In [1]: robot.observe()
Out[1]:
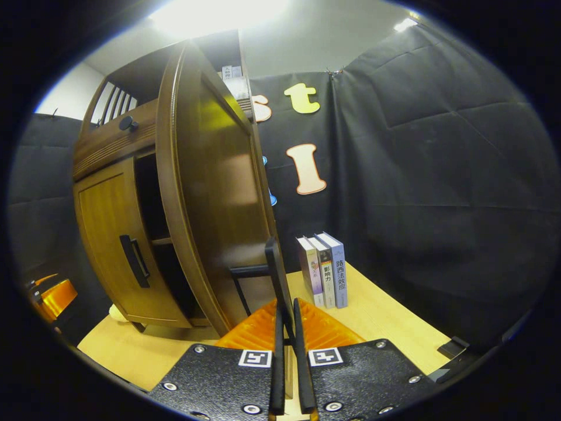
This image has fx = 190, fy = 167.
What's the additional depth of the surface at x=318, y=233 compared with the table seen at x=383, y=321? 71.1 centimeters.
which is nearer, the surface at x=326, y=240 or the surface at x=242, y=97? The surface at x=242, y=97.
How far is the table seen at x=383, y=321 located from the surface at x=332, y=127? 112.6 centimeters.
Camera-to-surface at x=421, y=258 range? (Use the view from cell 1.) 52.7 centimeters.
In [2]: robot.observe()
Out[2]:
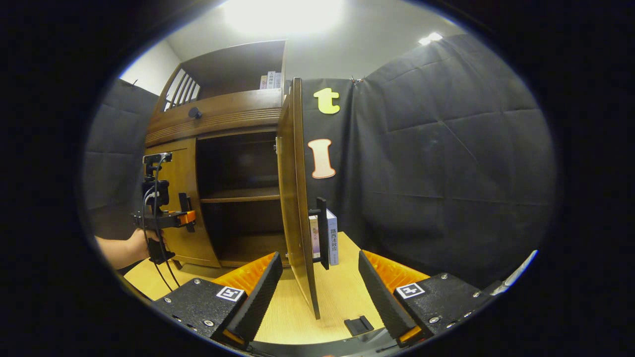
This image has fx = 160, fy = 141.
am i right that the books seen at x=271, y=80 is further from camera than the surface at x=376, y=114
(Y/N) N.
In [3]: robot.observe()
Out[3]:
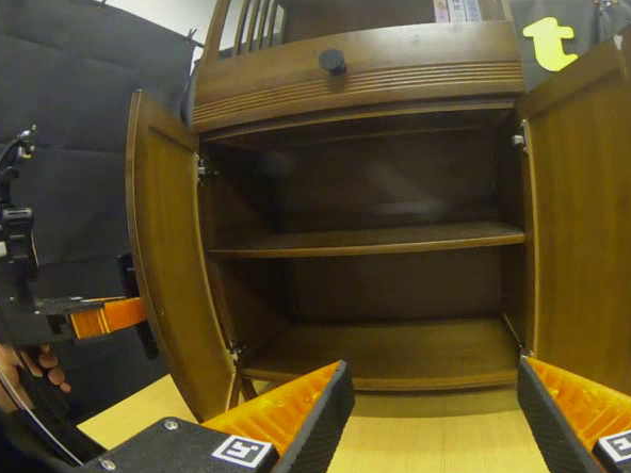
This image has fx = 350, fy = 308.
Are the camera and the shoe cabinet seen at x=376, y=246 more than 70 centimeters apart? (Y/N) N.
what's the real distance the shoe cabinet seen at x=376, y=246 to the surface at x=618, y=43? 41.4 centimeters.
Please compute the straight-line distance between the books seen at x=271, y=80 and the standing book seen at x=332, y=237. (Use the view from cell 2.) 86.7 centimeters.
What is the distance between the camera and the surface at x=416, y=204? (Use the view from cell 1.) 54.8 centimeters.
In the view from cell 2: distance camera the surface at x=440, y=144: 48.4 centimeters.
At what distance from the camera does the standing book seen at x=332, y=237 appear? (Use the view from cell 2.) 57.9 centimeters.
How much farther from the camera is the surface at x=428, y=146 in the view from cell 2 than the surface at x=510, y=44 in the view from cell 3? 16.4 centimeters.
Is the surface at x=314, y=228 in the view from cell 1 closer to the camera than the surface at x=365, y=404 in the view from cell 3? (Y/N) N.
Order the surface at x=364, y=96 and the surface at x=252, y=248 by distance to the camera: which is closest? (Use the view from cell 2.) The surface at x=252, y=248.
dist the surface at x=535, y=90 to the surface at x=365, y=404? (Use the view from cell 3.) 68.1 centimeters.
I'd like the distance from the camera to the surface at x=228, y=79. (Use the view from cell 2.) 63.3 centimeters.
